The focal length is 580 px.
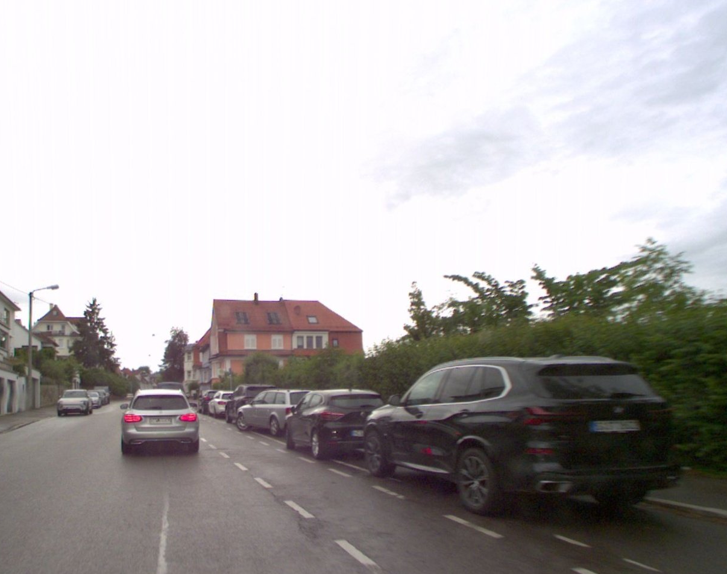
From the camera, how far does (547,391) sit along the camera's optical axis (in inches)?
250

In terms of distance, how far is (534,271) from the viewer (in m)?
19.5

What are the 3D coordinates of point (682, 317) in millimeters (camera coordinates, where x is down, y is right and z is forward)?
(575, 4766, 10433)

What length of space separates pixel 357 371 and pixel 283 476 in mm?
12955

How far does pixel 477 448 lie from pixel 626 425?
1.43 m

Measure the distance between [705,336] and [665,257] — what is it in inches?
166

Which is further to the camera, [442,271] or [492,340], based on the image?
[442,271]

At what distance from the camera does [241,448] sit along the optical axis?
12.5 metres

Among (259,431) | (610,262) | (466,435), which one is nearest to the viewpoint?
(466,435)

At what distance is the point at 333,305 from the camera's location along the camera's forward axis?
254ft

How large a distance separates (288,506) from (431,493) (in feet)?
6.33

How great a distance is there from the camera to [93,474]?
8.60 metres

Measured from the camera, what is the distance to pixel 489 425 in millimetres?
6607

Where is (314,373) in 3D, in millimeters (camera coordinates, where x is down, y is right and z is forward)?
(3675, -2208, 25068)

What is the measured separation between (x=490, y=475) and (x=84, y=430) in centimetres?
1673

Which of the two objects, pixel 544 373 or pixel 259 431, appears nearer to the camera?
pixel 544 373

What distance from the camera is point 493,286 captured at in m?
19.8

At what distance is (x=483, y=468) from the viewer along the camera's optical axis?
6.72 meters

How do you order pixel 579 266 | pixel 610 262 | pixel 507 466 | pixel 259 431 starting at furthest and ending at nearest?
pixel 610 262 > pixel 579 266 > pixel 259 431 > pixel 507 466

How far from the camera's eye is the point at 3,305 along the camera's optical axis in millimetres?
53970

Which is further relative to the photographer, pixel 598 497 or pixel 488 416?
pixel 598 497

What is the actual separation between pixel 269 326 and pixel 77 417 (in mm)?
44470

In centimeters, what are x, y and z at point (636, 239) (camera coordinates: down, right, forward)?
(-78, 512, 1324)
